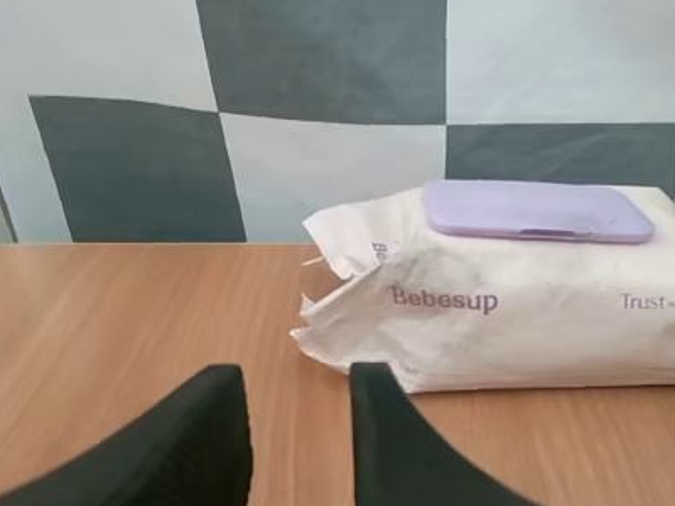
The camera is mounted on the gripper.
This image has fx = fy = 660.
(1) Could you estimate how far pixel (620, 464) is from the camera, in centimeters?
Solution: Looks like 27.7 centimeters.
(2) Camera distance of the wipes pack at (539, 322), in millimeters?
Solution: It's roughly 290 millimeters from the lens.
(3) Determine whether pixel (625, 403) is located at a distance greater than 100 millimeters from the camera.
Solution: yep
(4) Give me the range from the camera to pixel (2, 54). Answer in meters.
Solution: Roughly 0.455 meters.
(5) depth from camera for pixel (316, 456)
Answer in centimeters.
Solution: Roughly 29.4 centimeters.
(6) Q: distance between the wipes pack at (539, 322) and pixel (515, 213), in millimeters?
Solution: Estimated: 56 millimeters.
